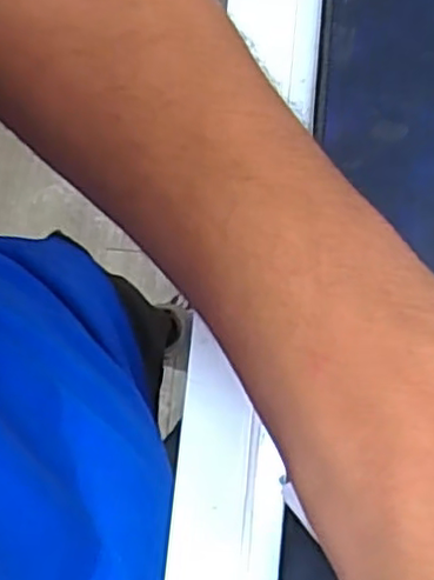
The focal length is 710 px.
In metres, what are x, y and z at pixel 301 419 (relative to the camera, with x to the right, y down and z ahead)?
(0.017, 0.025, 0.144)

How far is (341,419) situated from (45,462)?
0.525ft

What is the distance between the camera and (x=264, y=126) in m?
0.174

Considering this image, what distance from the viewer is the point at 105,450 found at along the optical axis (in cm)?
31.1

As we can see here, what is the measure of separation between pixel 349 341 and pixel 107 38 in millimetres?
105

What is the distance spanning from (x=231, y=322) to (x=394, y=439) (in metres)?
0.043

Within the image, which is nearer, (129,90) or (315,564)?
(129,90)

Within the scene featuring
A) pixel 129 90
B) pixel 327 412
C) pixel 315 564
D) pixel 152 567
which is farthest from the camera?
pixel 152 567

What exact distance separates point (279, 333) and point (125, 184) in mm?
64

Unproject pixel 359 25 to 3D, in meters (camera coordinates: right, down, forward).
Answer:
(0.057, -0.106, 0.270)

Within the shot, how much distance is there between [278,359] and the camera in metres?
0.147

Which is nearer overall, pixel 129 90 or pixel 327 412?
pixel 327 412

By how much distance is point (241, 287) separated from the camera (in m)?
0.154

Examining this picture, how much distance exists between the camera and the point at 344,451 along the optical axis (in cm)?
13.8

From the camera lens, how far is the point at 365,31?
0.269 m

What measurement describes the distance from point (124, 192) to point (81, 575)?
0.526 feet

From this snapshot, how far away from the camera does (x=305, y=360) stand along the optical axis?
0.144m

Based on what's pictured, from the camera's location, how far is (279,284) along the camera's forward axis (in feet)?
0.492

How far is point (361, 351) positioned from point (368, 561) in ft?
0.124

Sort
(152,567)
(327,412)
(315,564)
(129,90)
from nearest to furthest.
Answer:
(327,412)
(129,90)
(315,564)
(152,567)

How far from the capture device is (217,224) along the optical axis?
0.160 m

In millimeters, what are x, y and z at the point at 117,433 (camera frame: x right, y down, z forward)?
(-42, 60, 325)
